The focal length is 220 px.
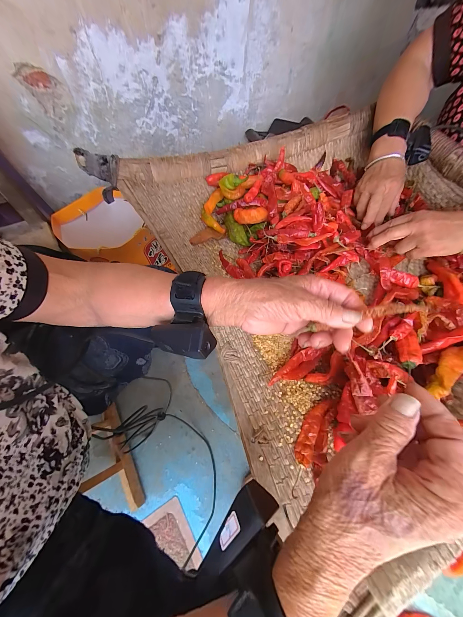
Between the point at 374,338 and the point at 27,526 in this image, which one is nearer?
the point at 27,526

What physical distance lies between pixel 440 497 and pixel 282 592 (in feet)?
0.354

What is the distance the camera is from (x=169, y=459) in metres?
0.598

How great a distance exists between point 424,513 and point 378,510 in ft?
0.072

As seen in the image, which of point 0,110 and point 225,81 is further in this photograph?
point 225,81

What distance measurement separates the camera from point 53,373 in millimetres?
312

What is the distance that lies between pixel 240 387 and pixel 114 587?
0.750ft

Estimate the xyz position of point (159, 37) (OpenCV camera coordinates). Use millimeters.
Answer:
(-175, -659, 536)

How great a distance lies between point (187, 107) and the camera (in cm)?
66.0

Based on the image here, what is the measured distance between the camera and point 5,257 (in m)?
0.199

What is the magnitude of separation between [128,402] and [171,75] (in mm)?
931

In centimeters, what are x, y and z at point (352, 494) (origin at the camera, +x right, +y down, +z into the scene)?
(7.3, 11.3, 13.3)

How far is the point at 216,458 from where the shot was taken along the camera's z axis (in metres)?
0.591

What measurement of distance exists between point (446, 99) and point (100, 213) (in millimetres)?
843

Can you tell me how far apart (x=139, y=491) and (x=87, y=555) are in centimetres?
35.7

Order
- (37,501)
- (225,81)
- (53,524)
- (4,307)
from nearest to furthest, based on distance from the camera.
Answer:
1. (4,307)
2. (37,501)
3. (53,524)
4. (225,81)

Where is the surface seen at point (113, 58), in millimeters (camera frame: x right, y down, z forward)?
(-287, -606, 535)

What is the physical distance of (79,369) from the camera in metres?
0.324

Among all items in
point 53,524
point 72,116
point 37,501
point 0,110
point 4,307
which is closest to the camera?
point 4,307

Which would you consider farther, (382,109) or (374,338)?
(382,109)

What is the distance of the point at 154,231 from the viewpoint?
0.405m

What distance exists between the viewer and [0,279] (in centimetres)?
19.2

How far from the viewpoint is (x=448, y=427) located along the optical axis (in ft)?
0.462
